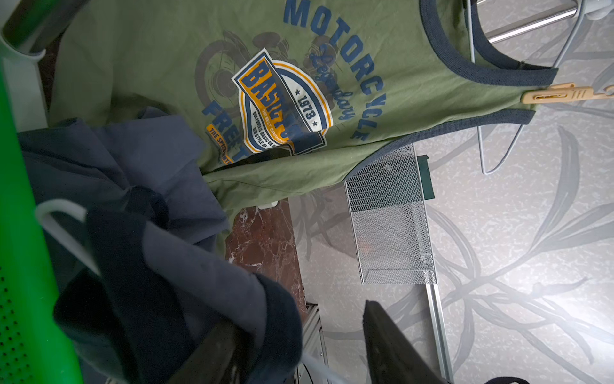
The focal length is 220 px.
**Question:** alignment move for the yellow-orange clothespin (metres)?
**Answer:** 0.298 m right and 0.067 m up.

